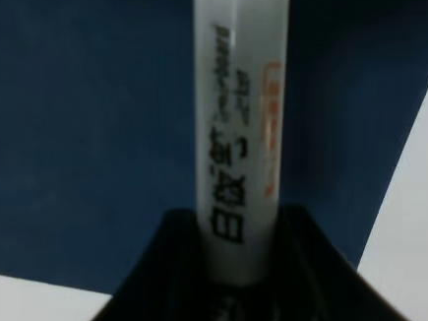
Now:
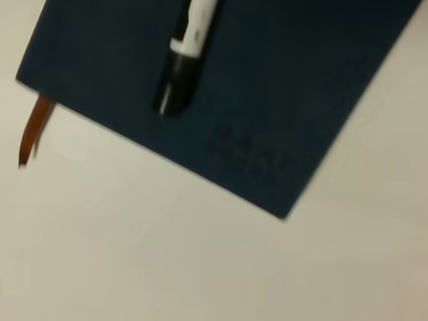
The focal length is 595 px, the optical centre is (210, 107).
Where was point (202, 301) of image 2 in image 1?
out of view
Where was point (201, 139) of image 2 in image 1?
hidden
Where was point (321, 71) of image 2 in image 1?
[326, 137]
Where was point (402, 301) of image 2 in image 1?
out of view
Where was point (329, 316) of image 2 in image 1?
out of view
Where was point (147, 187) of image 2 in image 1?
out of view
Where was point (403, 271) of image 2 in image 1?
out of view
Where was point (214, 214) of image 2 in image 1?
out of view
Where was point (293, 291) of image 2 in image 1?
out of view
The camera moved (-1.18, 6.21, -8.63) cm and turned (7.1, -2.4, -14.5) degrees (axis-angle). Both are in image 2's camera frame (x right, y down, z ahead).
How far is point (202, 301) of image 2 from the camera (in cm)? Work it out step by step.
Same point in image 1: out of view, so can't triangulate
Depth by eye ≈ 34.3 cm
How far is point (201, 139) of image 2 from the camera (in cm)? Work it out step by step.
Same point in image 1: hidden, so can't triangulate
Depth by eye ≈ 29.8 cm
